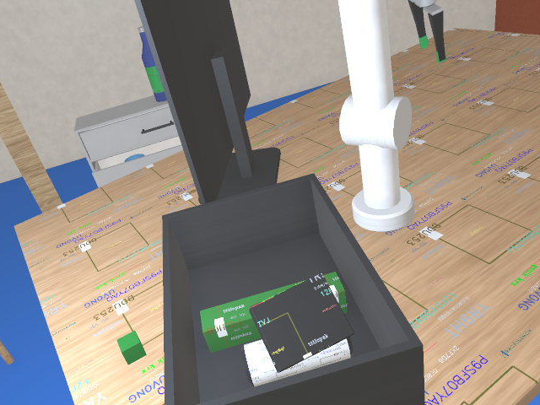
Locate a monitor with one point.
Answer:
(207, 94)

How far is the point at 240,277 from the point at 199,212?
128 millimetres

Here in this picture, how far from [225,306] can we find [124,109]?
61.35 inches

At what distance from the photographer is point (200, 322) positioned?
0.709 metres

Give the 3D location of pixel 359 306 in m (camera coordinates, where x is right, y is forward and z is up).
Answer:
(0.127, 0.665, -0.147)

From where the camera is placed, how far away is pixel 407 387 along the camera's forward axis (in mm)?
493

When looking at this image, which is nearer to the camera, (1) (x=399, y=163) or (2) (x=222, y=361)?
(2) (x=222, y=361)

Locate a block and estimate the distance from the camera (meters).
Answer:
(131, 348), 0.660 meters

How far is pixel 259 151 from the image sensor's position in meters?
1.145

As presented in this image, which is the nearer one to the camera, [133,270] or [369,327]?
[369,327]

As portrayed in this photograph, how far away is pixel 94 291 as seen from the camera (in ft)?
2.714

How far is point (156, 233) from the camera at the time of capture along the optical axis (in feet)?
3.105

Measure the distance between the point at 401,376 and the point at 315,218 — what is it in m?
0.373

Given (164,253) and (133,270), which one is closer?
(164,253)

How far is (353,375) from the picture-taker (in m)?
0.464

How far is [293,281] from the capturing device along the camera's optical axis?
0.746m

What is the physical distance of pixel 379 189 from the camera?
2.579 ft

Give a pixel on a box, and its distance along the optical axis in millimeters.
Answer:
(300,322), 550 millimeters

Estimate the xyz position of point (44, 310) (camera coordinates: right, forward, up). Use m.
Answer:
(-0.393, 0.809, -0.189)

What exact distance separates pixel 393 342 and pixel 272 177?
55.2 centimetres
